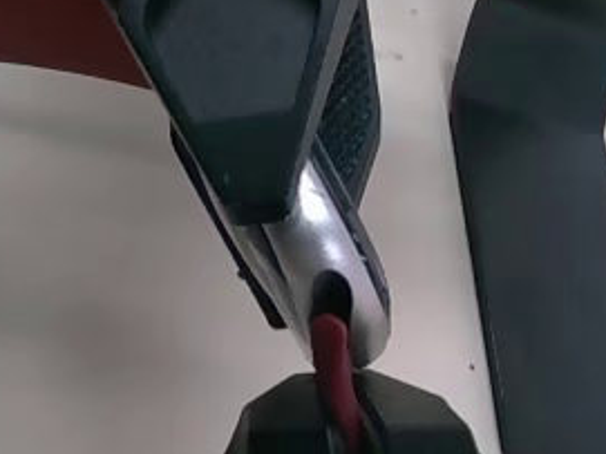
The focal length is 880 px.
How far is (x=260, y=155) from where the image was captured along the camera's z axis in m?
0.079

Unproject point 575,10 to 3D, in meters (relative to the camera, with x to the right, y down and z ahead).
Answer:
(0.071, -0.056, 0.240)

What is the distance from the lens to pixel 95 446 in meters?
0.151

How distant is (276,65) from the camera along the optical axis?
0.079 m

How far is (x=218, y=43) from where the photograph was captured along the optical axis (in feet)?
0.261

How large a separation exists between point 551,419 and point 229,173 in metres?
0.153

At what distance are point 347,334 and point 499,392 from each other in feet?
0.413

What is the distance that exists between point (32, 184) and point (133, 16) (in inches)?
3.78

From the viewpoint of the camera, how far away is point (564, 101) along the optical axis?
0.838ft

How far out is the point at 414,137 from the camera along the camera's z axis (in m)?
0.231

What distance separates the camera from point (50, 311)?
0.158 m

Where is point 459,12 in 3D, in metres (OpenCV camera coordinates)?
(0.045, -0.061, 0.263)

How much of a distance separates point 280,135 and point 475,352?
0.141m

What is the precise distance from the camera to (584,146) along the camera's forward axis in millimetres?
259

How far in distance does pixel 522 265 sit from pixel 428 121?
1.75 inches

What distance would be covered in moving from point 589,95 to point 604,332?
0.229 ft

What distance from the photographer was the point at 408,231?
215 millimetres

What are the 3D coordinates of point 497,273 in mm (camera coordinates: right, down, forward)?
(48, 12, 221)
